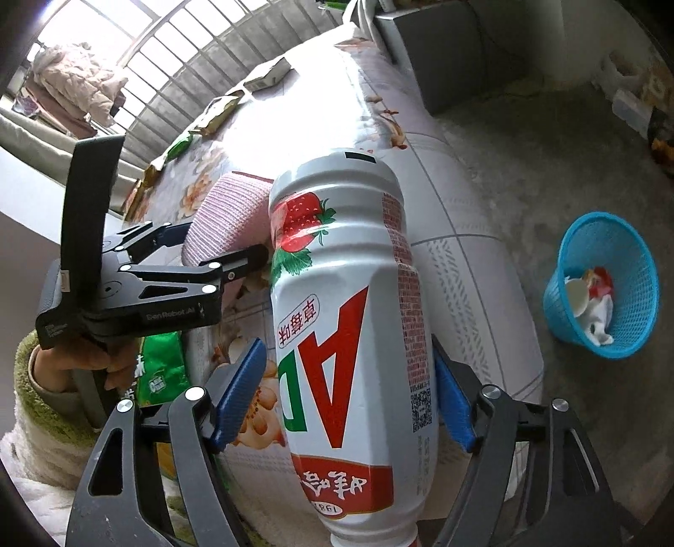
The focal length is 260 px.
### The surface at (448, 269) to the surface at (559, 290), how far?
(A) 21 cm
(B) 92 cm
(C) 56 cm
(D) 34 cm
(D) 34 cm

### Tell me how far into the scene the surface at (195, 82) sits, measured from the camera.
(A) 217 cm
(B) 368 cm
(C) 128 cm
(C) 128 cm

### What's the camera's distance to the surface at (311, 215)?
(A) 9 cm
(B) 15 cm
(A) 9 cm

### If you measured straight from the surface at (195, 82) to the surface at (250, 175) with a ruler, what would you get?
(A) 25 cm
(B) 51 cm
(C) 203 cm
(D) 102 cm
(C) 203 cm

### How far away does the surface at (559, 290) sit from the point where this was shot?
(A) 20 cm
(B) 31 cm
(B) 31 cm

